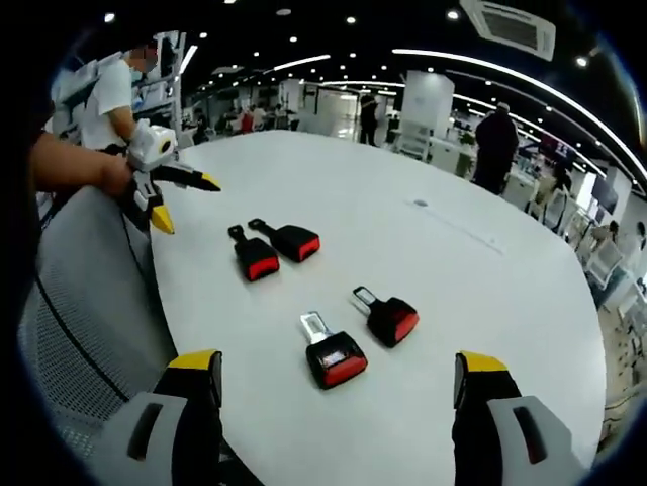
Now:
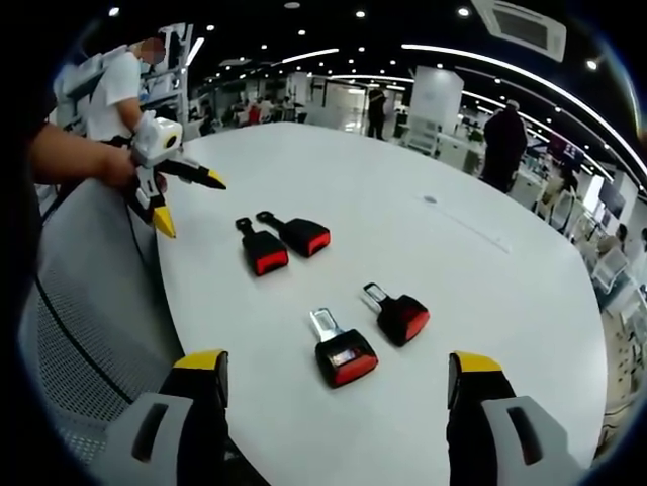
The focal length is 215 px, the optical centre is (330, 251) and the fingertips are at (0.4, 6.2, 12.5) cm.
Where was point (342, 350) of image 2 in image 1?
[332, 352]
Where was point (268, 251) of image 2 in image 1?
[260, 257]
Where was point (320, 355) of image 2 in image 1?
[311, 357]
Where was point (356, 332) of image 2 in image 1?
[345, 334]
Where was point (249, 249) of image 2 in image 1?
[241, 255]
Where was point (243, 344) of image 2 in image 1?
[237, 347]
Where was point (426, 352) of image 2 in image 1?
[416, 353]
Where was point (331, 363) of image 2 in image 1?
[321, 365]
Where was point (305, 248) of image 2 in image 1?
[296, 254]
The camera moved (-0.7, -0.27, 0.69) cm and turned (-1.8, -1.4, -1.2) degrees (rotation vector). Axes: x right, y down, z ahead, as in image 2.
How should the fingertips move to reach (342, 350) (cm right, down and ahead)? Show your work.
Match in image 1: (332, 352)
Lens distortion: small
With the camera's turn undone = (332, 352) rotated by (1.8, 1.4, 1.2) degrees = (335, 344)
Parallax in x = 335 - 342 = -7 px, too small to triangulate
Depth by eye ≈ 18.6 cm
Right of the camera ≈ 1.1 cm
Down from the camera ≈ 9.3 cm
Offset = (right, down, depth) - fingertips = (1.1, 9.3, 18.6) - (0.4, 6.2, 12.5) = (0.7, 3.1, 6.1) cm
Between the fingers? no
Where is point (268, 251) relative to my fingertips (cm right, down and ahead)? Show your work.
Match in image 1: (260, 257)
Lens distortion: small
With the camera's turn undone = (260, 257) rotated by (1.8, 1.4, 1.2) degrees = (266, 249)
Parallax in x = 266 - 268 = -2 px, too small to triangulate
Depth by eye ≈ 27.9 cm
Right of the camera ≈ -8.3 cm
Down from the camera ≈ 0.1 cm
Offset = (right, down, depth) - fingertips = (-8.3, 0.1, 27.9) - (0.4, 6.2, 12.5) = (-8.7, -6.1, 15.4) cm
Between the fingers? no
